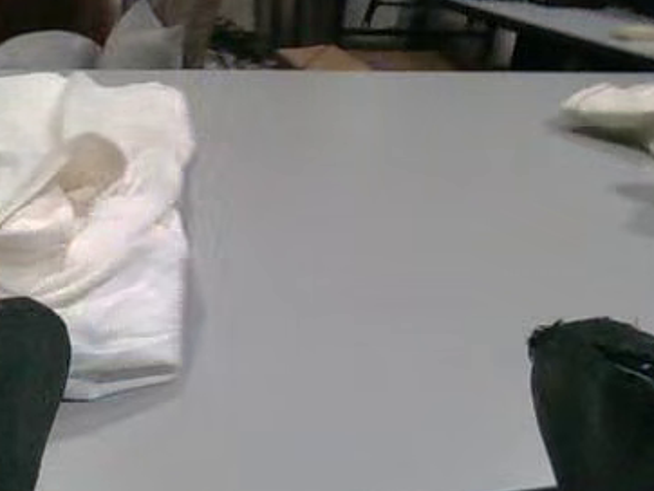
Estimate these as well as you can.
Pixel <24, 421> sits 80 millimeters from the camera.
As far as I can tell, pixel <620, 92> is 749 millimeters from the camera.
The actual distance between pixel <306, 421> and pixel <208, 210> is close to 215 millimeters.
